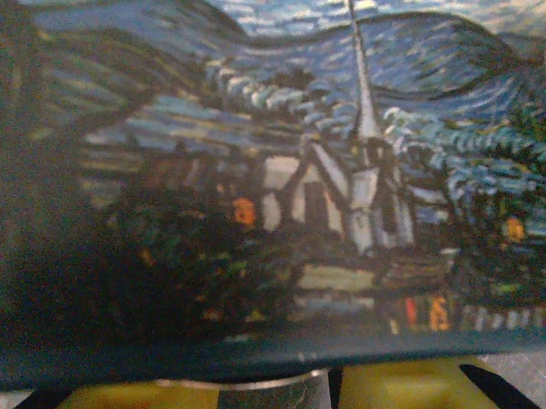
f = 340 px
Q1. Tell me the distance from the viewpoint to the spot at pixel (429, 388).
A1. Looking through the camera, the spot at pixel (429, 388) is about 5.8 centimeters away.

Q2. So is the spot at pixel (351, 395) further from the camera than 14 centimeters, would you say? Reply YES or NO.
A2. NO

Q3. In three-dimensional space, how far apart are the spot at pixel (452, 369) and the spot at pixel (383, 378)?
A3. The vector from the spot at pixel (452, 369) to the spot at pixel (383, 378) has a length of 1.3 centimeters.

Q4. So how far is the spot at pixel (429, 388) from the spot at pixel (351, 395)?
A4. The Euclidean distance from the spot at pixel (429, 388) to the spot at pixel (351, 395) measures 1.4 centimeters.

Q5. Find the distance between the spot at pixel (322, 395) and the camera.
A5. The spot at pixel (322, 395) appears at a camera distance of 10.3 centimeters.

